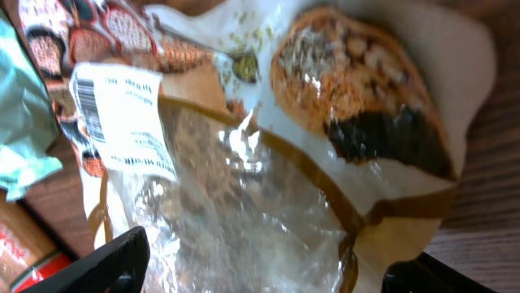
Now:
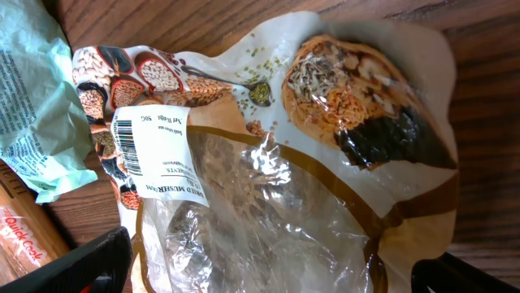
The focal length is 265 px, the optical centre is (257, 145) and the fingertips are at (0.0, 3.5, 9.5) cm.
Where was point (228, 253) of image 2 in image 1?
[198, 231]
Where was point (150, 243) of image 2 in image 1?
[115, 214]
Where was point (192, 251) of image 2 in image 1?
[160, 227]
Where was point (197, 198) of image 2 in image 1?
[166, 173]
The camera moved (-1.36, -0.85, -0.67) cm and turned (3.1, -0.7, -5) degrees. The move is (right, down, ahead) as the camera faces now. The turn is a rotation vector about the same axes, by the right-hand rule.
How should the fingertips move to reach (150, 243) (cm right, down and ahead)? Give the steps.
In image 1: (115, 214)
Lens distortion: small
Corrected for the turn = (115, 214) rotated by (-3.1, 0.7, 5) degrees = (111, 216)
Shift in x = 111 − 150 = -39 px
Pixels from centre = 111 − 257 = -146 px
Depth = (focal length × move right − pixels from centre × move ahead) / shift = (265 × (-1.36) − (-146) × (-0.67)) / (-39) = (-360.4 − 97.82) / (-39) = -458.22 / (-39) = 11.7 cm
Right of the camera = (x − centre x) × depth / focal length = (150 − 257) × 11.7 / 265 = -4.7 cm
Down from the camera = (y − centre y) × depth / focal length = (243 − 145) × 11.7 / 265 = 4.3 cm
Offset = (right, down, depth) − fingertips = (-4.7, 4.3, 11.7) − (0.0, 3.5, 9.5) = (-4.7, 0.8, 2.2) cm
Between the fingers? no
